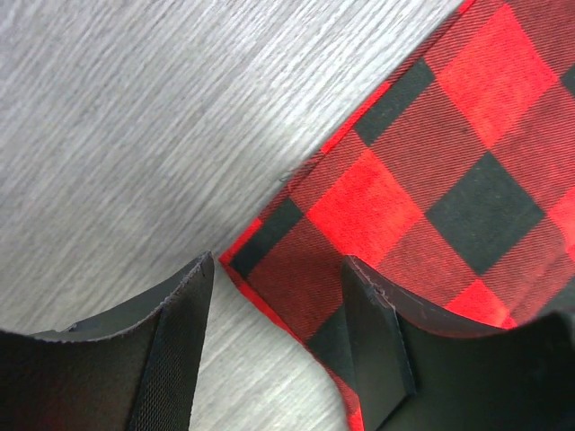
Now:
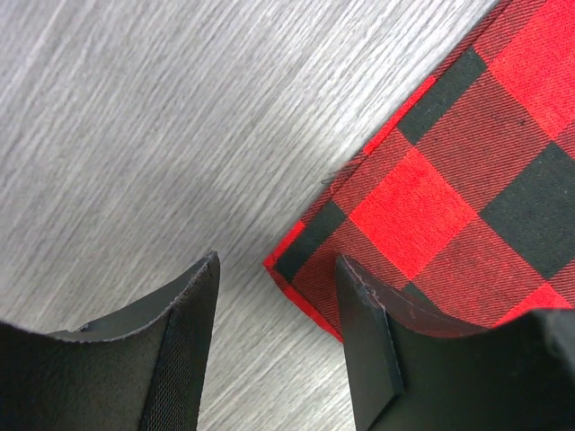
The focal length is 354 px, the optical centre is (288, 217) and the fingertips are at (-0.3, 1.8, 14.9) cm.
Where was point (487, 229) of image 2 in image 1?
[431, 229]
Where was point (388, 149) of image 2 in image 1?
[344, 149]
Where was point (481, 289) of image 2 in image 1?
[423, 285]
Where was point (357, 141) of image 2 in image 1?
[307, 135]
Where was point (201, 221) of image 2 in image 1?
[143, 208]
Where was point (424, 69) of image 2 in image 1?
[374, 71]
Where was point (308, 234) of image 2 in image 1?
[265, 231]
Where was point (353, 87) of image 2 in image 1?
[305, 82]
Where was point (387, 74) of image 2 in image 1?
[338, 72]
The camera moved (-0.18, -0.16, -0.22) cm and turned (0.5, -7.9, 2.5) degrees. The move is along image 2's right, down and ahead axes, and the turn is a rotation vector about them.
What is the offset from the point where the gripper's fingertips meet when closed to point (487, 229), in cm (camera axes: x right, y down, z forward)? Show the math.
In image 1: (431, 229)
Lens distortion: small
With the camera's turn undone = (431, 229) rotated by (-0.5, 7.9, -2.5) degrees = (492, 225)
Shift in x = 492 − 487 = 5 px, too small to triangulate
Depth by eye ≈ 14.6 cm
Right of the camera = (x − centre x) × depth ÷ focal length = (487 − 288) × 14.6 ÷ 354 = 8.2 cm
Down from the camera = (y − centre y) × depth ÷ focal length = (229 − 217) × 14.6 ÷ 354 = 0.5 cm
Offset = (right, down, depth) − fingertips = (8.2, 0.5, 14.6) − (-0.3, 1.8, 14.9) = (8.5, -1.3, -0.3) cm
Would closing now pinch that exact spot? no
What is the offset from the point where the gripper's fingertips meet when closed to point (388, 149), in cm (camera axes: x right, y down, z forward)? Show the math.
In image 1: (344, 149)
Lens distortion: small
With the camera's turn undone = (344, 149) rotated by (-0.5, 7.9, -2.5) degrees = (392, 147)
Shift in x = 392 − 388 = 4 px, too small to triangulate
Depth by eye ≈ 14.4 cm
Right of the camera = (x − centre x) × depth ÷ focal length = (388 − 288) × 14.4 ÷ 354 = 4.1 cm
Down from the camera = (y − centre y) × depth ÷ focal length = (149 − 217) × 14.4 ÷ 354 = -2.8 cm
Offset = (right, down, depth) − fingertips = (4.1, -2.8, 14.4) − (-0.3, 1.8, 14.9) = (4.4, -4.6, -0.5) cm
Would closing now pinch that exact spot? no
